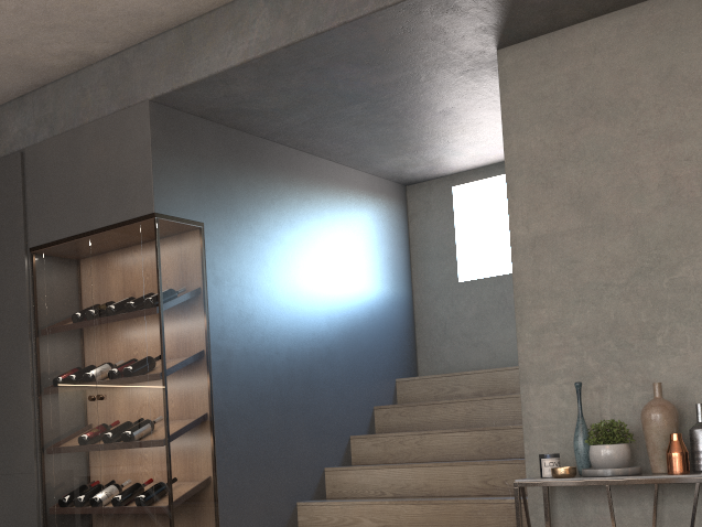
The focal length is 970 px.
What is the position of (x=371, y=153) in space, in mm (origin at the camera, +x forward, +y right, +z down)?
(6066, 121, -652)

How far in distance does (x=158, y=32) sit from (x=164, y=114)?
382 millimetres

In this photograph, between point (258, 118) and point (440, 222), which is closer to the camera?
point (258, 118)

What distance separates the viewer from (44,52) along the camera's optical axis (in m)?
4.99

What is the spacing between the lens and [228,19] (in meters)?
4.64

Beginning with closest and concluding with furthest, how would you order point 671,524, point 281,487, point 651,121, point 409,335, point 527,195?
1. point 671,524
2. point 651,121
3. point 527,195
4. point 281,487
5. point 409,335

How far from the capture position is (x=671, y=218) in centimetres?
411

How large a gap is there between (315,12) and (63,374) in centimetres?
227

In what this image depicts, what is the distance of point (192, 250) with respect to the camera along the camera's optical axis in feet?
16.3

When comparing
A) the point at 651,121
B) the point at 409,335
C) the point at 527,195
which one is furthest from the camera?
the point at 409,335

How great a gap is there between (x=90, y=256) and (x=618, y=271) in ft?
9.62

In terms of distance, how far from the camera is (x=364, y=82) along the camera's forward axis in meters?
4.91

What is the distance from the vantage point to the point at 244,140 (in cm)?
547

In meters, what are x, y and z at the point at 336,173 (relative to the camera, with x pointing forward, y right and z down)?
(6.17, -0.09, -0.55)

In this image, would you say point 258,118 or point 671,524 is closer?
point 671,524

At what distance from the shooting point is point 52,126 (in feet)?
17.5

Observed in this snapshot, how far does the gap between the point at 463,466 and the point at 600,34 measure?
2179mm

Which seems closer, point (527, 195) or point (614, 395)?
point (614, 395)

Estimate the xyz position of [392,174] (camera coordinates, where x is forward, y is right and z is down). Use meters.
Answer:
(6.55, 0.27, -0.57)

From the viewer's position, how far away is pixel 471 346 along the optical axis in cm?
642

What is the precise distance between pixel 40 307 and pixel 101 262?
1.79 feet

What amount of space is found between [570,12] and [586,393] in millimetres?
1596

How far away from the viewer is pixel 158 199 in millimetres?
4831
